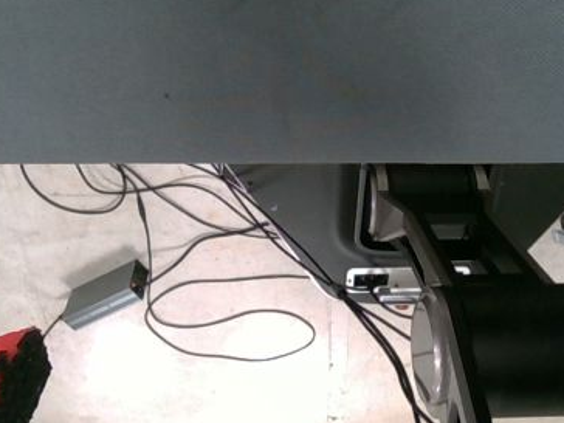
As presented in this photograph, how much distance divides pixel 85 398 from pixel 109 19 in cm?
172.6

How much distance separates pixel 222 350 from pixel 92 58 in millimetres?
1438

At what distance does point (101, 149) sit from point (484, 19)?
15.0 cm

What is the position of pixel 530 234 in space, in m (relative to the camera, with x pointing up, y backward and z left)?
(-0.038, -0.987, -0.408)

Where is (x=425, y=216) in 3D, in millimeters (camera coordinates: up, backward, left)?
(-7, -816, -193)

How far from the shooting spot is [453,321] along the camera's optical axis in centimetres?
51.5

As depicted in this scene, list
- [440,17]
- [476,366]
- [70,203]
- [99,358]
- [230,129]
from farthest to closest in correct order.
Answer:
[99,358]
[70,203]
[476,366]
[230,129]
[440,17]

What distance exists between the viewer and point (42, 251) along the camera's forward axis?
140.5 centimetres

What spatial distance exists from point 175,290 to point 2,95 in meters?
1.261

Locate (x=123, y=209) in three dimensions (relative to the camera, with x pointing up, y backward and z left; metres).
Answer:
(0.003, -1.329, 0.347)

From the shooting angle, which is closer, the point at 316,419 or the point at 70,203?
the point at 70,203

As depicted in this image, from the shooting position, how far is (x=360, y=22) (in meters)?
0.209

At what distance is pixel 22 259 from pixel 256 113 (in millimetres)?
1340

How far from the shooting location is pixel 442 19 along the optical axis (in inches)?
8.22

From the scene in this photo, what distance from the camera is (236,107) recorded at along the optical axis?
22.9cm

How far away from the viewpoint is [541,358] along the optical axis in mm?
520

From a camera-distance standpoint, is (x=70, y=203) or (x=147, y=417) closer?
(x=70, y=203)

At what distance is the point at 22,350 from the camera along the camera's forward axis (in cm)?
8.6

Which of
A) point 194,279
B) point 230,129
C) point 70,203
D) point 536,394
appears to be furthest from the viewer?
point 194,279

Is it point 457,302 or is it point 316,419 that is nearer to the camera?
point 457,302

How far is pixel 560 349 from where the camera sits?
20.46 inches

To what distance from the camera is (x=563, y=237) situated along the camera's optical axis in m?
1.285

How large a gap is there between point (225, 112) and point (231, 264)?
3.904 feet
